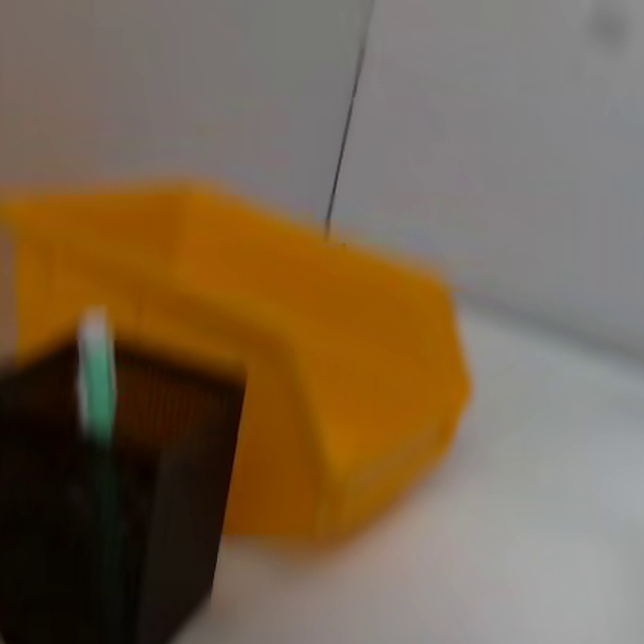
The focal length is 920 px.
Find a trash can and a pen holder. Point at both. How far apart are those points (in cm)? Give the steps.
Trash can: pixel (298, 381), depth ≈ 41.3 cm
Pen holder: pixel (101, 518), depth ≈ 33.5 cm
Gap in the image plane ≈ 8.0 cm
Depth gap = 41.3 - 33.5 = 7.8 cm
Straight-line distance = √(gap in the image plane² + depth gap²) = √(8.0² + 7.8²) = 11.2 cm
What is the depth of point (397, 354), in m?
0.564
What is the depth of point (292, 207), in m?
0.803
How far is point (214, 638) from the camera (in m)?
0.406
